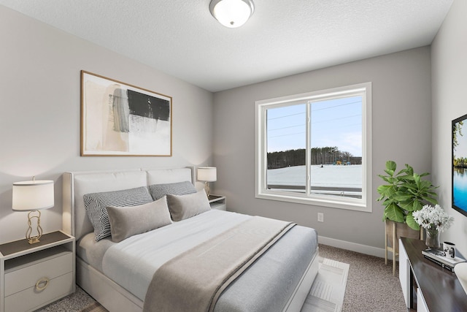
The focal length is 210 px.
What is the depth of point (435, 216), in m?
1.67
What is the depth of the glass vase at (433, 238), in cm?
169.1
